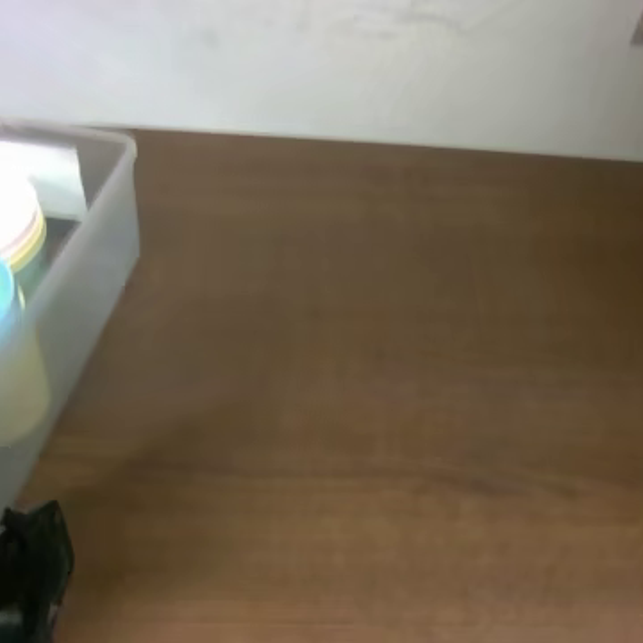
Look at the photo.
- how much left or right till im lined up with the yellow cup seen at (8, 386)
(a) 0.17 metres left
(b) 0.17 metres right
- a
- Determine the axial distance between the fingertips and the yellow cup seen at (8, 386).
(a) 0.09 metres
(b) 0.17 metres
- b
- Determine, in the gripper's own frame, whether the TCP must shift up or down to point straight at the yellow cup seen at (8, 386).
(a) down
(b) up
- a
